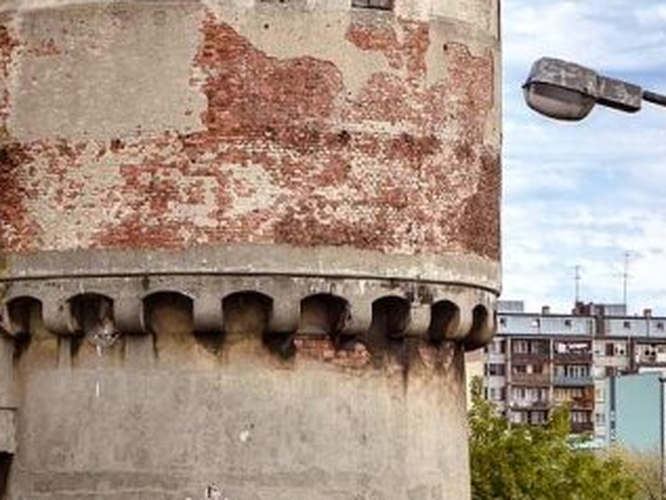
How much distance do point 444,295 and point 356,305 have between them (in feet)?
5.25

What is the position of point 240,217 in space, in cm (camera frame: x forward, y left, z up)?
(3706, 128, 45)

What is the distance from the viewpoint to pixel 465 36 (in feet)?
129

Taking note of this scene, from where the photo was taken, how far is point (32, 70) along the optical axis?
38.2 meters

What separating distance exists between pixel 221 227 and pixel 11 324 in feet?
11.6

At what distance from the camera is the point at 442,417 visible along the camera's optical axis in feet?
129

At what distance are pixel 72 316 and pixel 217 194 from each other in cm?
273

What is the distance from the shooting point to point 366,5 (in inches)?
1503

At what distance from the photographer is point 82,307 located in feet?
124

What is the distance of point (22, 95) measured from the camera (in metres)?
38.2

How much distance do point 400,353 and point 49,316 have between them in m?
5.05

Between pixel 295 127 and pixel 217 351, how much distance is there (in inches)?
131

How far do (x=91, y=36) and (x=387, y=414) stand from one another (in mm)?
6815

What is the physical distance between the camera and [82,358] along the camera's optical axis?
124 feet

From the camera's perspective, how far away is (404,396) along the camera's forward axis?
38426mm

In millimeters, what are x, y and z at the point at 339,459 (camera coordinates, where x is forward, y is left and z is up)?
(37642, -89, -2942)

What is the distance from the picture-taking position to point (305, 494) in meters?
37.5

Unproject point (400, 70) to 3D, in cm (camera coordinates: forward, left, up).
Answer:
(3830, -96, 256)
